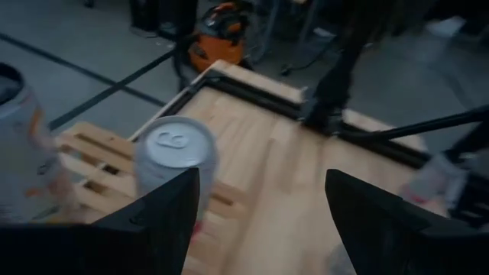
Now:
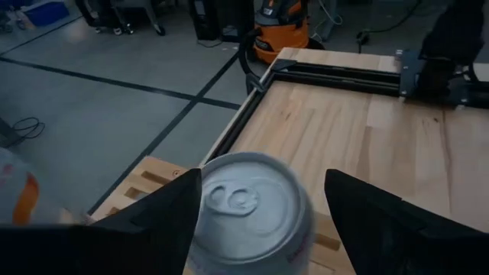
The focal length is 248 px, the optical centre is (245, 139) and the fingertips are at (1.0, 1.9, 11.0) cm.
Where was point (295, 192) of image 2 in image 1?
[210, 144]
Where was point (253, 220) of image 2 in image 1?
[183, 151]
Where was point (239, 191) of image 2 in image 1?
[178, 136]
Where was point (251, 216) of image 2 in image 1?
[183, 149]
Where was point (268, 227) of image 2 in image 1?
[192, 155]
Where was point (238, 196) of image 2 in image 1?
[176, 138]
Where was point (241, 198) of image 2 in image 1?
[179, 140]
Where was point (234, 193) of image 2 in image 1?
[174, 137]
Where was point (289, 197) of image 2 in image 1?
[207, 144]
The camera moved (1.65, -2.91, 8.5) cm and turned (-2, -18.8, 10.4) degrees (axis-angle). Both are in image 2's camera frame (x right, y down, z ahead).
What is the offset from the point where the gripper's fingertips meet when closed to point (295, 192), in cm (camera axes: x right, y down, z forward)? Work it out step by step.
In image 1: (210, 144)
Lens distortion: small
With the camera's turn undone = (210, 144) rotated by (2, 18.8, -10.4) degrees = (292, 134)
Parallax in y = 134 - 192 = -58 px
Pixels from centre = 134 - 139 = -5 px
Depth = (focal length · move down - pixels from centre · move ahead) / parallax = (248 · (-2.91) - (-5) · 8.5) / (-58) = (-721.68 - (-42.5)) / (-58) = -679.18 / (-58) = 11.7 cm
Right of the camera = (x - centre x) · depth / focal length = (295 - 245) · 11.7 / 248 = 2.4 cm
Down from the camera = (y - centre y) · depth / focal length = (192 - 139) · 11.7 / 248 = 2.5 cm
From the fingertips = (right, down, depth) - fingertips = (2.4, 2.5, 11.7) - (1.0, 1.9, 11.0) = (1.4, 0.6, 0.7) cm
Between the fingers? maybe
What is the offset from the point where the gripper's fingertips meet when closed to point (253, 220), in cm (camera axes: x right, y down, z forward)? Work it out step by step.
In image 1: (183, 151)
Lens distortion: small
With the camera's turn undone = (183, 151) rotated by (2, 18.8, -10.4) degrees = (268, 146)
Parallax in y = 146 - 220 = -74 px
Pixels from centre = 146 - 139 = 7 px
Depth = (focal length · move down - pixels from centre · move ahead) / parallax = (248 · (-2.91) - 7 · 8.5) / (-74) = (-721.68 - 59.5) / (-74) = -781.18 / (-74) = 10.6 cm
Right of the camera = (x - centre x) · depth / focal length = (253 - 245) · 10.6 / 248 = 0.3 cm
Down from the camera = (y - centre y) · depth / focal length = (220 - 139) · 10.6 / 248 = 3.5 cm
From the fingertips = (right, down, depth) - fingertips = (0.3, 3.5, 10.6) - (1.0, 1.9, 11.0) = (-0.7, 1.6, -0.4) cm
Between the fingers? maybe
